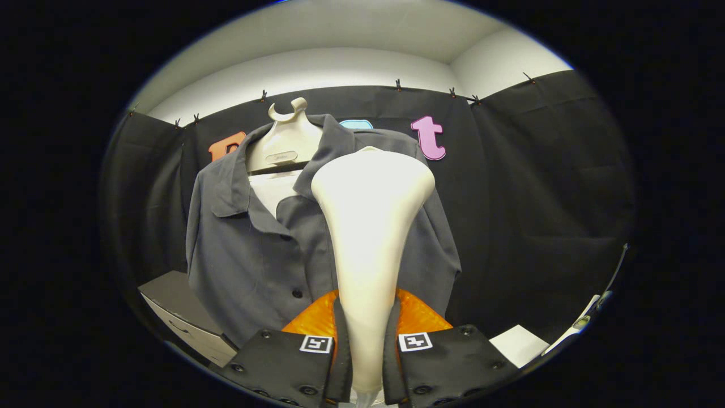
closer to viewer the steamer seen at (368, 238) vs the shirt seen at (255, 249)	The steamer
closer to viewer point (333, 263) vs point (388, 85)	Point (333, 263)
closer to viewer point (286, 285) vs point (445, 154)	Point (286, 285)
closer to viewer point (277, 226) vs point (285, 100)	Point (277, 226)
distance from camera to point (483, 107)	892 millimetres
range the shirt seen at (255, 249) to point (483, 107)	1473 millimetres
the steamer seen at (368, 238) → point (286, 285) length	185 millimetres
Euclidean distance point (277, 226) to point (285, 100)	1021 millimetres
